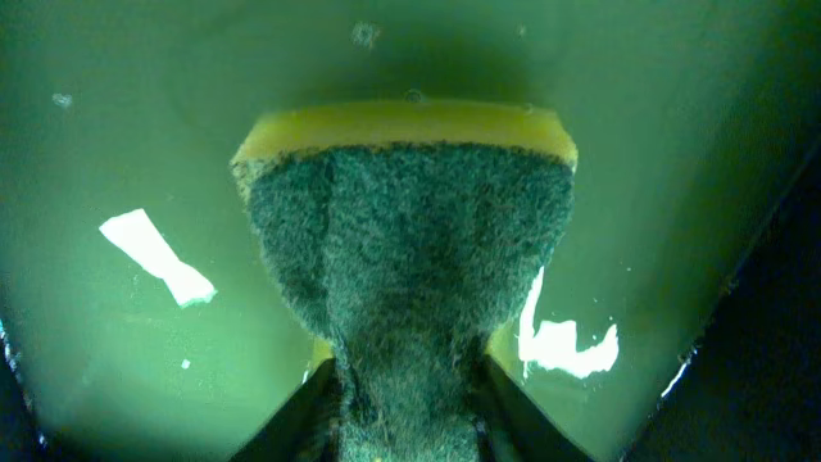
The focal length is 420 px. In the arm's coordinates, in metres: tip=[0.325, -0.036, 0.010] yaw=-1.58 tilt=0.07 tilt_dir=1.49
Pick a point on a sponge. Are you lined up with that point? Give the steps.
Sponge: at (406, 196)
Spot straight below the gripper: (407, 379)
Offset right in the image ≈ 0.001 m
Offset up in the image ≈ 0.049 m
Image right, in the arm's axes = (cos(yaw), sin(yaw)) = (cos(-1.58), sin(-1.58)) = (-0.009, -1.000)
Image up, in the arm's axes = (-sin(yaw), cos(yaw)) = (1.000, -0.009)
Move = offset right × image right + offset up × image up = 0.001 × (-0.009, -1.000) + 0.049 × (1.000, -0.009) = (0.049, -0.001) m
Goal = tip + move = (0.325, -0.036) + (0.049, -0.001) = (0.374, -0.037) m
Length of the move = √(0.049² + (-0.001)²) = 0.049 m
Lined up (within 0.02 m)? 0.049 ≥ 0.02, so no
